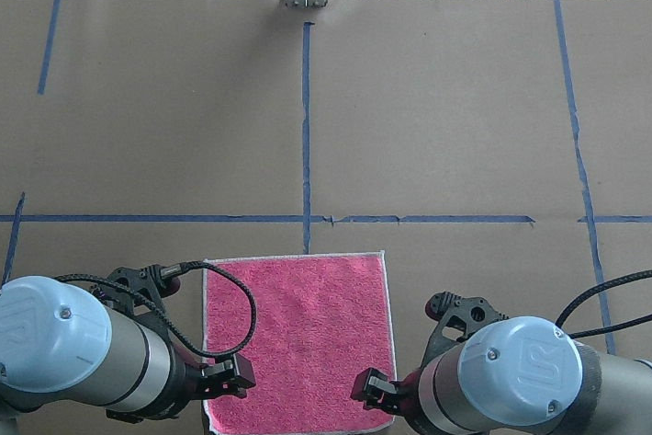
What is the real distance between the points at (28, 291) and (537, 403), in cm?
35.2
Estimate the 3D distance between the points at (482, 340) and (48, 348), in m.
0.299
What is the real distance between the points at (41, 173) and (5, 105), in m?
0.138
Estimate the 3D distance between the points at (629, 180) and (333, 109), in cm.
44.2
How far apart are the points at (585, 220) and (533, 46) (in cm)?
30.6
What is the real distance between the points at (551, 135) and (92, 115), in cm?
68.1
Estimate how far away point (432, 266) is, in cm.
87.5
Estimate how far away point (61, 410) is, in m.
0.797
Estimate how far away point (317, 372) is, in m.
0.815
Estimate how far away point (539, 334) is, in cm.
45.7
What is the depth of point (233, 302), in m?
0.846
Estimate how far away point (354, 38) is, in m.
1.015
